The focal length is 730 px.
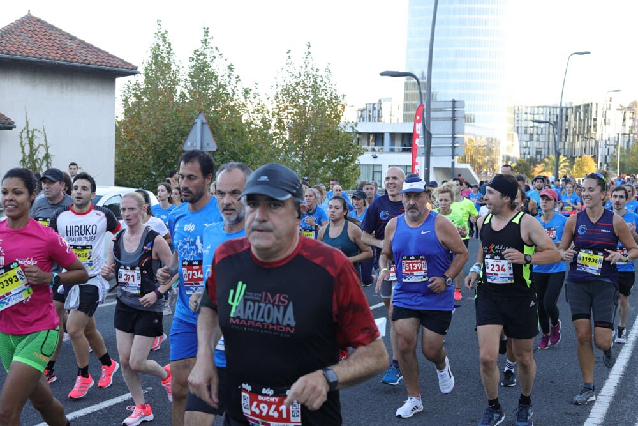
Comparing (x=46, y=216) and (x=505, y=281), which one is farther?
(x=46, y=216)

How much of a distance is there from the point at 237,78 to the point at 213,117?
17.3 ft

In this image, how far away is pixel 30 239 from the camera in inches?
186

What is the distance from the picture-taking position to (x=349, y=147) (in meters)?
36.5

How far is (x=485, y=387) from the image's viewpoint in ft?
19.0

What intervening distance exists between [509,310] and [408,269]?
946 mm

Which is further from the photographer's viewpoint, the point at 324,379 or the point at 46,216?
the point at 46,216

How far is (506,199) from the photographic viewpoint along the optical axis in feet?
19.9

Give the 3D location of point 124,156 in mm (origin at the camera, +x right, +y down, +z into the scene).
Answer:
(-8351, -2413, 31328)

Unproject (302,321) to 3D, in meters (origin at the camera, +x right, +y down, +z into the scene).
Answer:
(-0.06, 0.40, 2.67)

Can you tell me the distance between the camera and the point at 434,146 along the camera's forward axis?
21141 millimetres

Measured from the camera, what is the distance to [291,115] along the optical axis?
36.1 meters

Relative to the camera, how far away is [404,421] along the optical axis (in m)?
6.07

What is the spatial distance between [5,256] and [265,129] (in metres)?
31.8

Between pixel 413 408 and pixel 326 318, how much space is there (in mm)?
3820

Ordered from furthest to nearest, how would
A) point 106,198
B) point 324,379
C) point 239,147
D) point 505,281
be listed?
point 239,147 > point 106,198 > point 505,281 > point 324,379

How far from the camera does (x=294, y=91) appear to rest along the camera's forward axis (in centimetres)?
3622

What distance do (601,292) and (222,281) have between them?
516 centimetres

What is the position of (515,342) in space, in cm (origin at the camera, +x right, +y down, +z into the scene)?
(160, 106, 594)

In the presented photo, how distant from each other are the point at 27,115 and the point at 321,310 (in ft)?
88.7

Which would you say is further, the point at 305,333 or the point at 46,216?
the point at 46,216

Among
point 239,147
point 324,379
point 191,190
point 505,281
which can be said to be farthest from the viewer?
point 239,147

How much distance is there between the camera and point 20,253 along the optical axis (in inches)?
184
